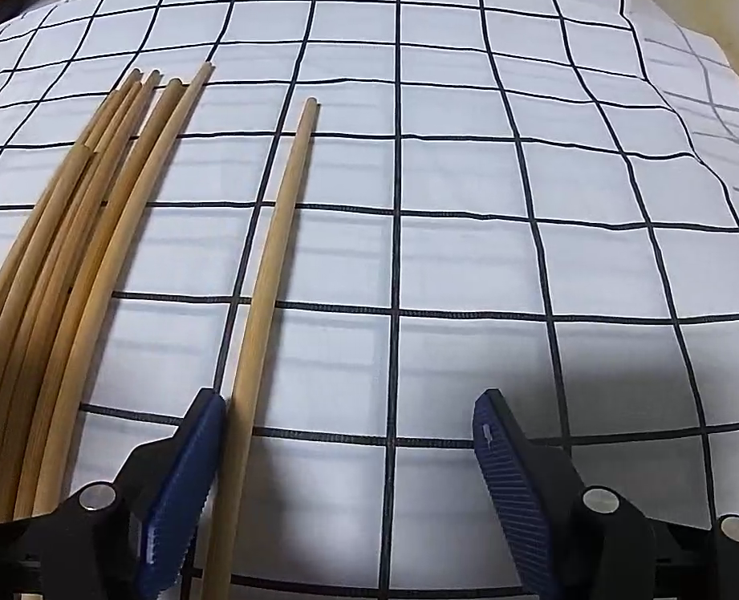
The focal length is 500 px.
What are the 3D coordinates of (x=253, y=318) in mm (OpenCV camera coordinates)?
(-33, 5, 137)

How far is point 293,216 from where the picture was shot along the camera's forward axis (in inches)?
6.32

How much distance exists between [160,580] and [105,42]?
0.923 feet

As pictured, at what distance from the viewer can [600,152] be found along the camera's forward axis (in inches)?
7.09

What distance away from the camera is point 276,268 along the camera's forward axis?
147 mm

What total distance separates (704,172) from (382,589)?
20.1 centimetres

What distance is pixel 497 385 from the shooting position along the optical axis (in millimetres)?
130

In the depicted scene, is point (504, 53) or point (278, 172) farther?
point (504, 53)

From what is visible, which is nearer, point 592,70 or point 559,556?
point 559,556

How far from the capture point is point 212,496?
0.11 meters

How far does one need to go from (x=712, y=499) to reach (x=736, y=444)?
2.0 centimetres

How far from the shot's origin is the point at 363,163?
175 millimetres

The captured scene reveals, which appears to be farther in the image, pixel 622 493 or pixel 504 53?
pixel 504 53

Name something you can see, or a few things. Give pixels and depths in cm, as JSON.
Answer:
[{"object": "single chopstick", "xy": [267, 303], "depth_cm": 14.0}]

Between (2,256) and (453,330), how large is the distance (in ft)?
0.55

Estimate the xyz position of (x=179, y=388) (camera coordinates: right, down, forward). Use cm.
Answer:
(-5.2, 2.5, 12.7)

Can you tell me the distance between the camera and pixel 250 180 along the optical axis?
170 mm

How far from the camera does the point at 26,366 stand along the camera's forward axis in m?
0.12
